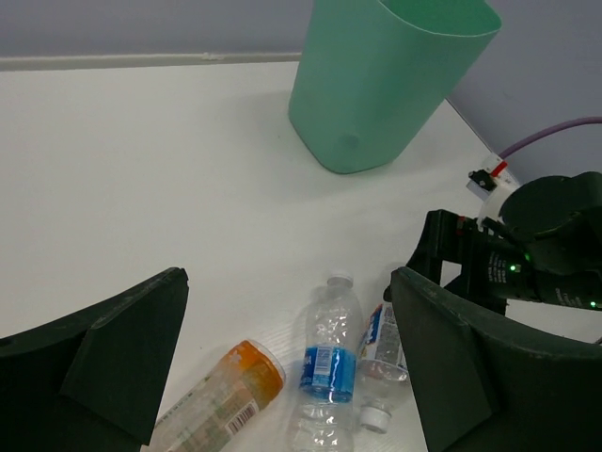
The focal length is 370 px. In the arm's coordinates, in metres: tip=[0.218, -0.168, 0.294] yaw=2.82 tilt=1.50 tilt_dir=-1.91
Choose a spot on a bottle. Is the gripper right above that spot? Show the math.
Bottle: pixel (247, 377)
Spot straight below the gripper: (226, 391)
Error right in the picture ≈ 0.018 m
Error up in the picture ≈ 0.013 m
Picture right, in the arm's axes = (cos(yaw), sin(yaw)) = (cos(2.82), sin(2.82)) = (-0.949, 0.316)
Picture up, in the arm's axes = (-sin(yaw), cos(yaw)) = (-0.316, -0.949)
Move = error right × picture right + error up × picture up = 0.018 × (-0.949, 0.316) + 0.013 × (-0.316, -0.949) = (-0.021, -0.007) m
New position = tip + move = (0.218, -0.168) + (-0.021, -0.007) = (0.197, -0.175) m
Length of the move = √((-0.021)² + (-0.007)²) = 0.022 m
Lined up (within 0.02 m)? 0.022 ≥ 0.02, so no
